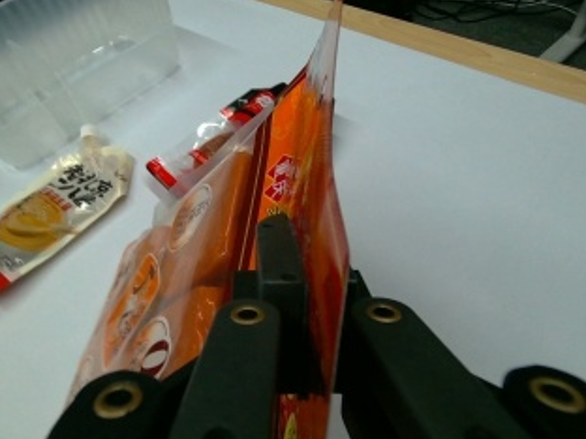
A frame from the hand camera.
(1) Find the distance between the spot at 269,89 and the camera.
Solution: 37.9 centimeters.
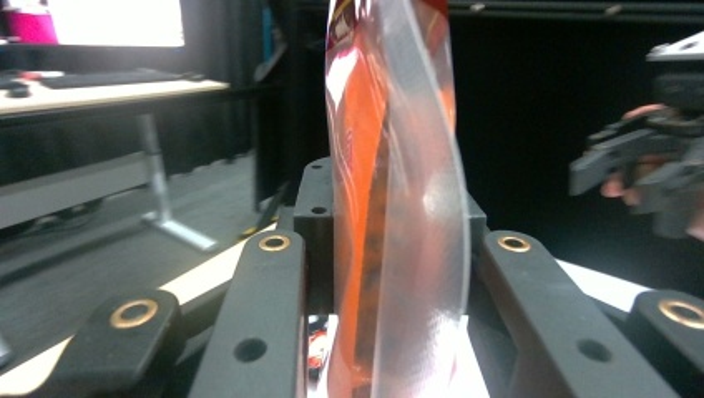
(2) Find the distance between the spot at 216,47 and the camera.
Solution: 232.0 centimeters.
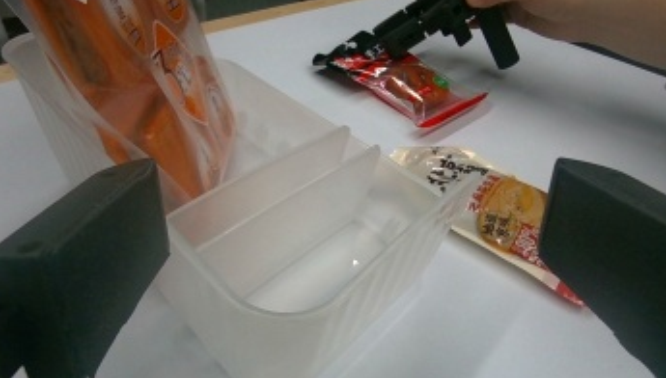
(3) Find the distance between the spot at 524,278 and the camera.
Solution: 26.3 centimeters.
